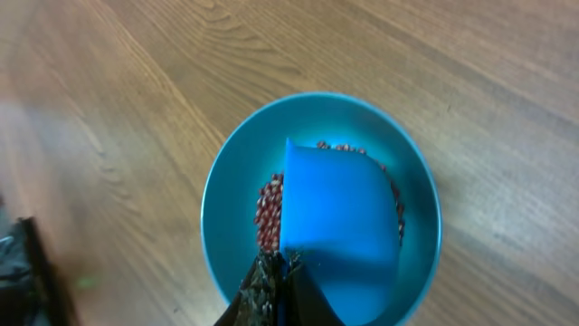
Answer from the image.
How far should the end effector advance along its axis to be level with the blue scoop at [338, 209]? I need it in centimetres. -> about 2.2 cm
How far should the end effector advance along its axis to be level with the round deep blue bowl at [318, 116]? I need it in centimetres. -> about 15.1 cm
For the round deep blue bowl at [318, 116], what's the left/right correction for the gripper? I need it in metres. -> right: 0.024 m
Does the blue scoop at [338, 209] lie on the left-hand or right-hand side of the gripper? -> right
